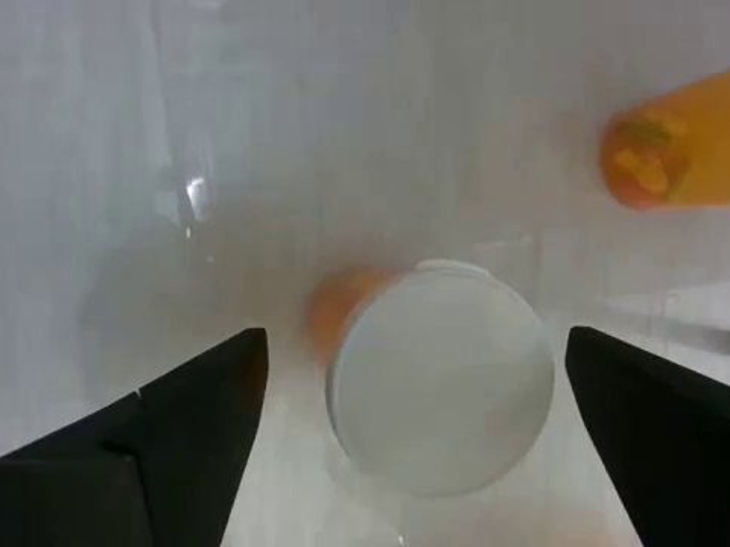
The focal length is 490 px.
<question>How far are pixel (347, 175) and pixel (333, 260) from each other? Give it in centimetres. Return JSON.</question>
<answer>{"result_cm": 2.6}</answer>
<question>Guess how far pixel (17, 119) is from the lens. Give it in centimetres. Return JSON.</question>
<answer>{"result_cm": 13.1}</answer>
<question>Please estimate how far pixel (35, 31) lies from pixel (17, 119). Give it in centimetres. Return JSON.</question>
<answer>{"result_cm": 2.4}</answer>
